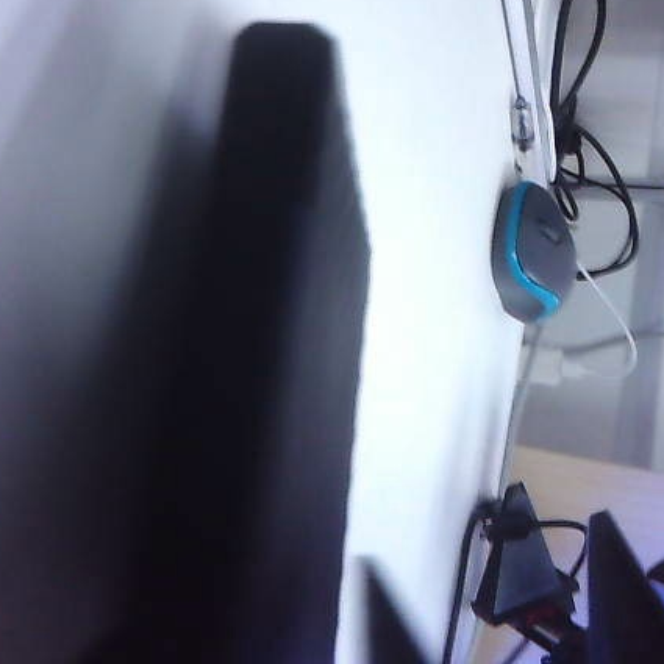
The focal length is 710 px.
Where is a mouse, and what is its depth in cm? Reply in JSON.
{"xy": [533, 253], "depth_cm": 40.5}
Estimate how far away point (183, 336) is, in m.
0.119
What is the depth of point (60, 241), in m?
0.095
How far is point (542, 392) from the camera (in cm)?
76.0
